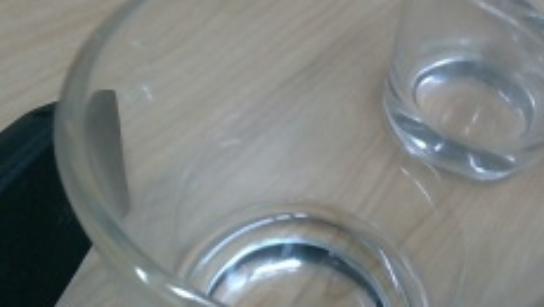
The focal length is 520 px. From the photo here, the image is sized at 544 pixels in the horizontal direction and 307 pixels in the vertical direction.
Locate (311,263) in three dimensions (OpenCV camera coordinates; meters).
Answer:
(0.011, 0.029, 0.142)

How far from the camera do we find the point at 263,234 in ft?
0.476

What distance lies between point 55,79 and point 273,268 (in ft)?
0.357

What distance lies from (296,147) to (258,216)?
0.022m

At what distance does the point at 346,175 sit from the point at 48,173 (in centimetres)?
9.1

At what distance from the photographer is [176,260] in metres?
0.134

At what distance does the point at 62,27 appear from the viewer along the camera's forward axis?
0.684 ft

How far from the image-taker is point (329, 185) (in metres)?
0.148

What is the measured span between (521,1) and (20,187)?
0.113 m

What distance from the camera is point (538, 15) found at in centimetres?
12.0

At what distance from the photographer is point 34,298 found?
0.073m

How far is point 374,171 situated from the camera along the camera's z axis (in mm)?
147

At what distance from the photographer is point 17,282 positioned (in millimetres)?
69

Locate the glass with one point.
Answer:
(348, 173)

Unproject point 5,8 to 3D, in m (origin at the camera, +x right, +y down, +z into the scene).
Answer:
(-0.112, -0.062, 0.216)
